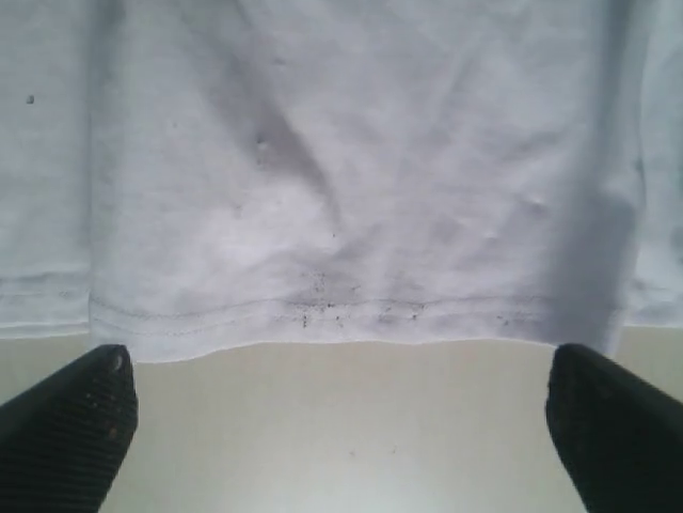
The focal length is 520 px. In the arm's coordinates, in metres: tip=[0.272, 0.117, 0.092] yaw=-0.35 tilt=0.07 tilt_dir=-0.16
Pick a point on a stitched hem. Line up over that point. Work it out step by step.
Stitched hem: at (319, 315)
Spot straight below the gripper: (324, 231)
Gap right in the picture ~ -0.002 m
Gap up in the picture ~ -0.039 m
Picture right, in the arm's axes = (cos(yaw), sin(yaw)) = (cos(-0.35), sin(-0.35)) = (0.939, -0.343)
Picture up, in the arm's axes = (-sin(yaw), cos(yaw)) = (0.343, 0.939)
Move = gap right * picture right + gap up * picture up = -0.002 * (0.939, -0.343) + (-0.039) * (0.343, 0.939) = (-0.015, -0.036) m
New position = tip + move = (0.272, 0.117) + (-0.015, -0.036) = (0.257, 0.081) m
Distance to move = sqrt((-0.015)**2 + (-0.036)**2) = 0.039 m
Lined up already (within 0.02 m)? 0.039 >= 0.02, so no
